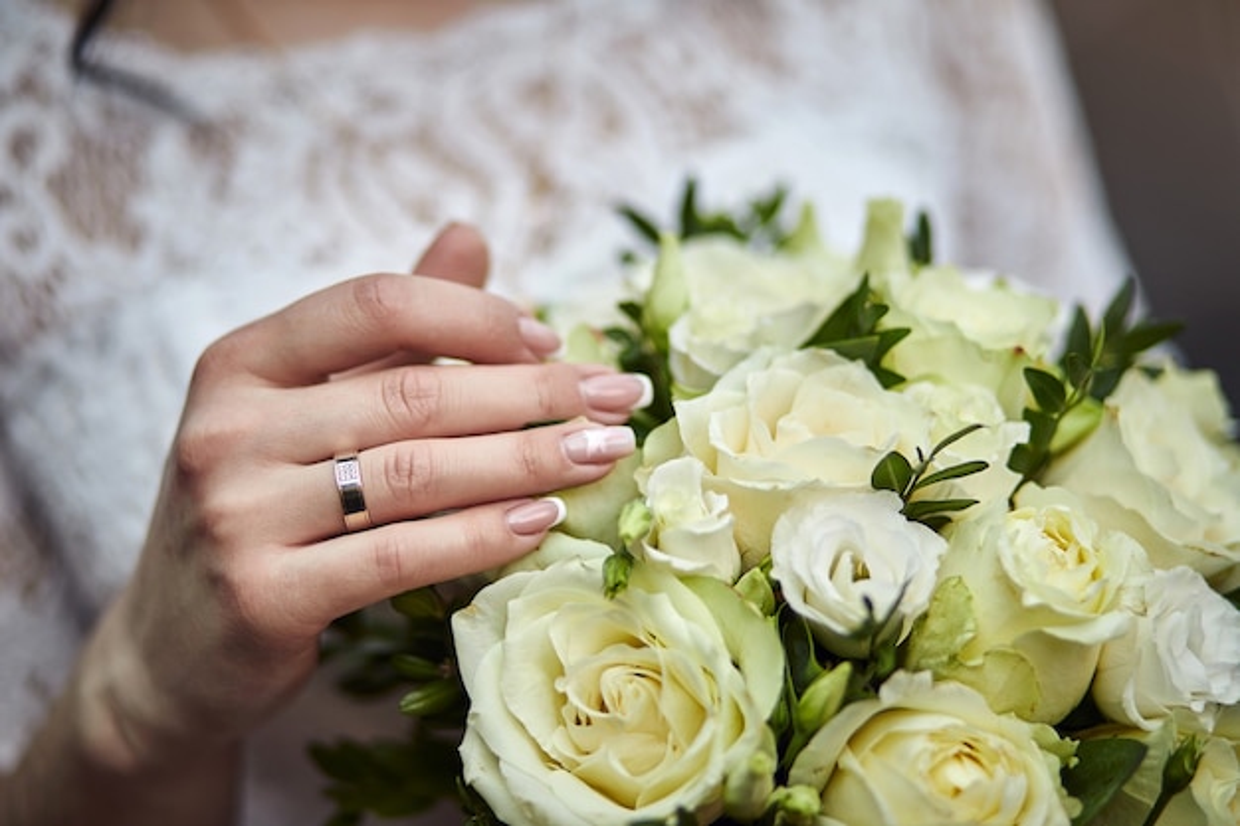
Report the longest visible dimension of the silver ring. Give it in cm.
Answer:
1.8
